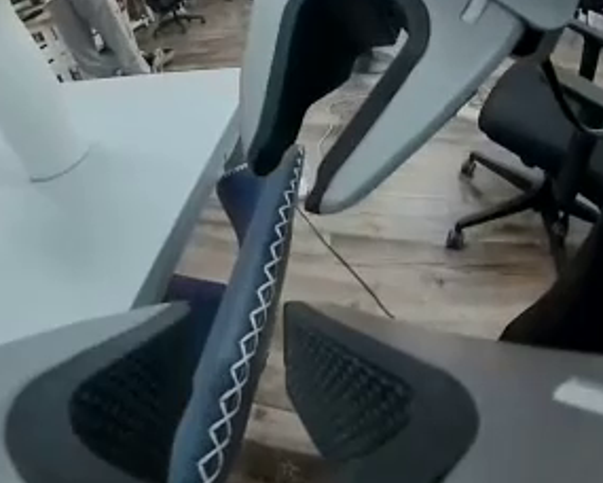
Depth estimate for the spot at pixel column 9, row 168, please. No need to be exact.
Answer:
32 cm, roughly.
Depth estimate for the spot at pixel column 381, row 219, please. No need to be exact.
Answer:
124 cm, roughly.
Depth estimate for the spot at pixel column 413, row 270, please. No need to be exact.
Answer:
111 cm, roughly.
Depth estimate for the spot at pixel column 453, row 132, please. No need to be exact.
Answer:
150 cm, roughly.
Depth estimate for the spot at pixel column 1, row 276, please. No need to be exact.
Answer:
22 cm, roughly.
Depth estimate for the spot at pixel column 510, row 189, please. No need to be exact.
Answer:
126 cm, roughly.
Range to the spot at pixel column 381, row 265? No need to be exact.
Answer:
Its depth is about 113 cm.
How far is the spot at pixel column 9, row 168 located from the spot at pixel column 381, row 265? No need to be exact.
Answer:
That's roughly 106 cm.
